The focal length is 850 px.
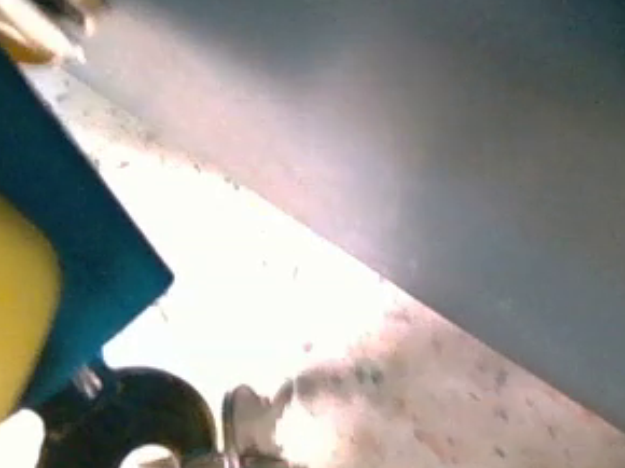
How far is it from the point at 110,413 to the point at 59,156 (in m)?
0.024

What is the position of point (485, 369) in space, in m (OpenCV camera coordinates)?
(0.021, 0.017, 0.102)

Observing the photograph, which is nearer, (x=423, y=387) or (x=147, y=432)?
(x=147, y=432)

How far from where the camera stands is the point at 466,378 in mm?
102

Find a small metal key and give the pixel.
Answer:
(246, 453)

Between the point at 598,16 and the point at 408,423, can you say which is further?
the point at 408,423

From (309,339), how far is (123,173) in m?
0.036

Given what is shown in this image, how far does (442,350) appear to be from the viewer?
104 mm

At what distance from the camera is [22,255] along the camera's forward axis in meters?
0.048

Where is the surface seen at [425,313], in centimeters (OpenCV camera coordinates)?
(1.4, 1.0, 10.5)

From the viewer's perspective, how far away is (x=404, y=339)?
10.5 cm

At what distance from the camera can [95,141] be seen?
0.404 ft

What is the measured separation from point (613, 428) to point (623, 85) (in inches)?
2.71

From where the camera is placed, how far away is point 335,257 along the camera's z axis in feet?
0.358

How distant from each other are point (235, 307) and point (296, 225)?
13 mm

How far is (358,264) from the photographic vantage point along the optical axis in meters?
0.108

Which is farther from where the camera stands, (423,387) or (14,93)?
(423,387)

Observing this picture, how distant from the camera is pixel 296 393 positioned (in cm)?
10.9
